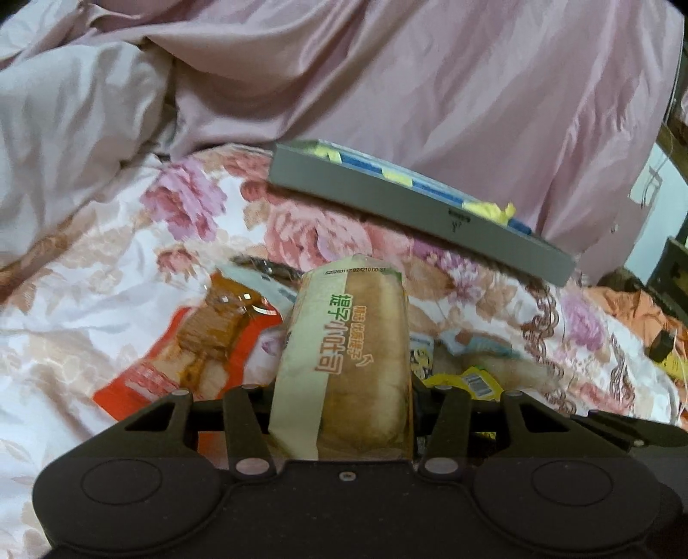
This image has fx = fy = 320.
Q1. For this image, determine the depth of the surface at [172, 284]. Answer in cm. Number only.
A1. 23.9

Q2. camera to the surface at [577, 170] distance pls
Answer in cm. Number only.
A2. 57.0

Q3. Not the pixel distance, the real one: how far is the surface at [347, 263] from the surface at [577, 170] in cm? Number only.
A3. 73.0

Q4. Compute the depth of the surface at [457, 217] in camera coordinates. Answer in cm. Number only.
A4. 28.0

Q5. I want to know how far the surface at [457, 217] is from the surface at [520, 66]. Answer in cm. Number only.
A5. 45.1

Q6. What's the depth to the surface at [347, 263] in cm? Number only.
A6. 16.5

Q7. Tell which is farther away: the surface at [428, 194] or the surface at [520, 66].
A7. surface at [520, 66]

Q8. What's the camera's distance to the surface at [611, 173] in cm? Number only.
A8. 51.8

